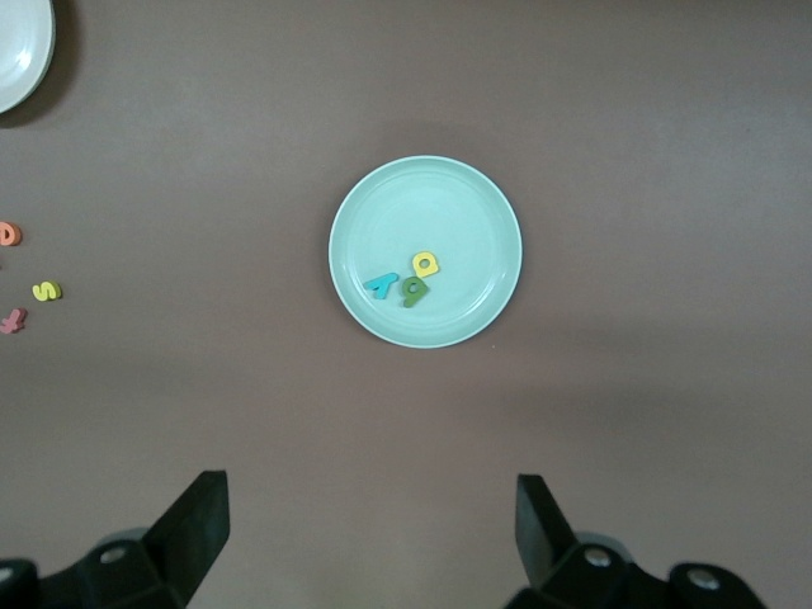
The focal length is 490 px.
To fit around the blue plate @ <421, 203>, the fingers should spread 0.197 m.
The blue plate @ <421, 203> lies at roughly 0.514 m from the camera.
